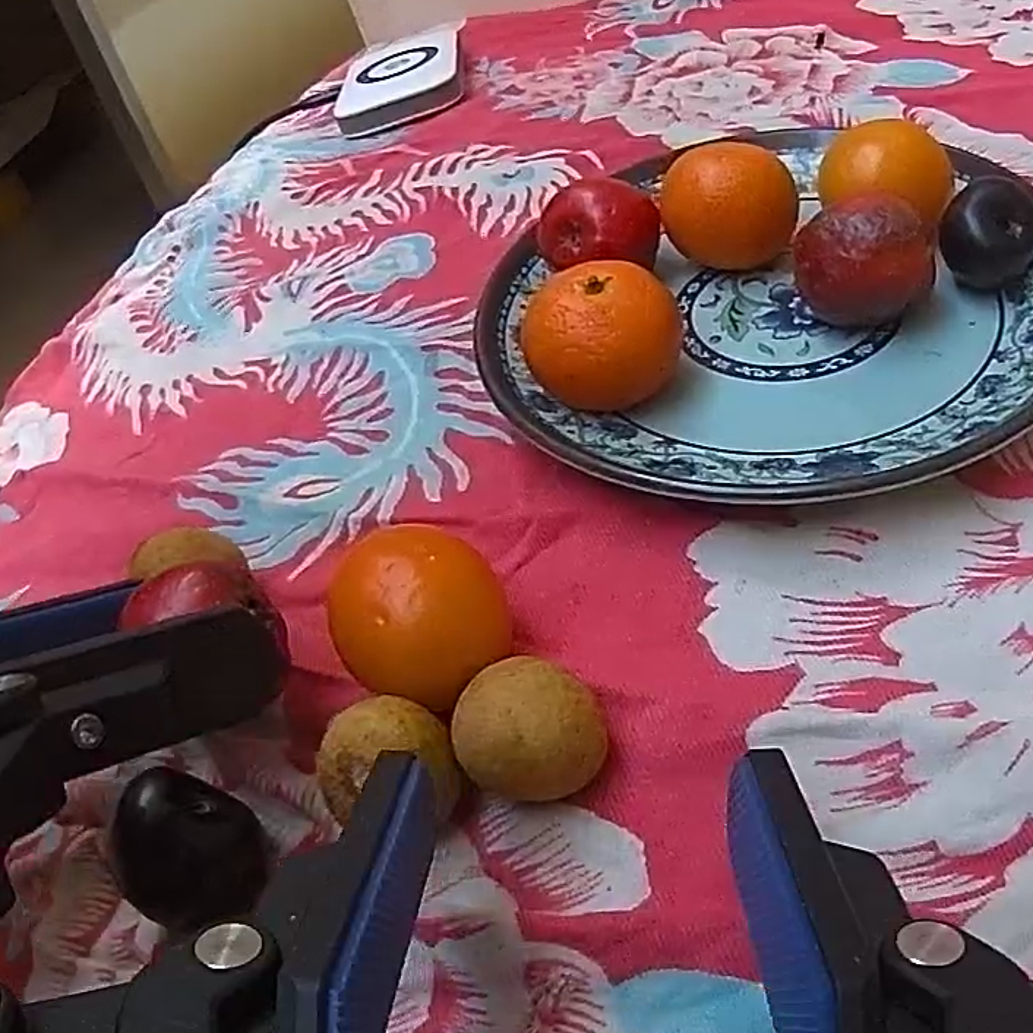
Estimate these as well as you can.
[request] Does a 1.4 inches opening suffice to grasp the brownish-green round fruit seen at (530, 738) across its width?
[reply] yes
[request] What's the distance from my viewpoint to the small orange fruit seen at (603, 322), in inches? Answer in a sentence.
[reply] Seen from the camera, the small orange fruit seen at (603, 322) lies at a depth of 7.1 inches.
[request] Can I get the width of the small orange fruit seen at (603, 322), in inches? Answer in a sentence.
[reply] The physical width of the small orange fruit seen at (603, 322) comes out to 1.3 inches.
